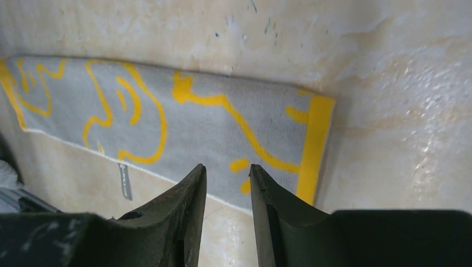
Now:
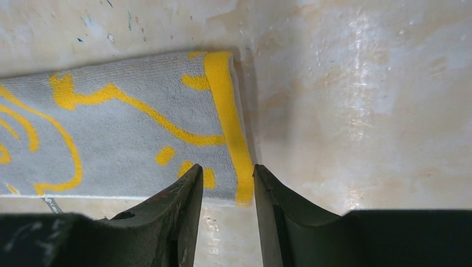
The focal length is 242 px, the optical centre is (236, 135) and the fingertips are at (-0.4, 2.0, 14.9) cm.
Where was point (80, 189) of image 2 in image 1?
[153, 167]
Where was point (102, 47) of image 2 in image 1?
[233, 43]
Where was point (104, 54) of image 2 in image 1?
[233, 50]
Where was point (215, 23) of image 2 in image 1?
[348, 40]
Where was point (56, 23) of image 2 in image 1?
[202, 19]
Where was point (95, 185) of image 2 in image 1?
[167, 168]
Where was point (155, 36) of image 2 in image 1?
[286, 42]
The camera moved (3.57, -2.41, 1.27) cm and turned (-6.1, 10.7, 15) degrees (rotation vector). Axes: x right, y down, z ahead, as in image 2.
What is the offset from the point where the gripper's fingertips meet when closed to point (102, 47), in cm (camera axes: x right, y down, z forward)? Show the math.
Same point in image 1: (233, 43)
Lens distortion: small
Corrected for the turn = (233, 43) rotated by (6.1, -10.7, -15) degrees = (157, 19)
Disparity in x = 157 - 102 = 55 px
Pixels from centre = 157 - 236 = -79 px
Depth = (focal length × move right - pixels from centre × move ahead) / disparity = (242 × 3.57 - (-79) × 1.27) / 55 = (863.94 - (-100.33)) / 55 = 964.27 / 55 = 17.5 cm
Right of the camera ≈ -9.8 cm
Down from the camera ≈ -6.5 cm
Offset = (right, down, depth) - fingertips = (-9.8, -6.5, 17.5) - (-0.4, 2.0, 14.9) = (-9.4, -8.5, 2.6) cm
Is that point where the fingertips would close? no
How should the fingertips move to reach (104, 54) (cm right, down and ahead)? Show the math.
Same point in image 1: (233, 50)
Lens distortion: small
Corrected for the turn = (233, 50) rotated by (6.1, -10.7, -15) degrees = (159, 27)
Disparity in x = 159 - 104 = 55 px
Pixels from centre = 159 - 236 = -77 px
Depth = (focal length × move right - pixels from centre × move ahead) / disparity = (242 × 3.57 - (-77) × 1.27) / 55 = (863.94 - (-97.79)) / 55 = 961.73 / 55 = 17.5 cm
Right of the camera ≈ -9.7 cm
Down from the camera ≈ -5.9 cm
Offset = (right, down, depth) - fingertips = (-9.7, -5.9, 17.5) - (-0.4, 2.0, 14.9) = (-9.3, -7.9, 2.6) cm
Is that point where the fingertips would close? no
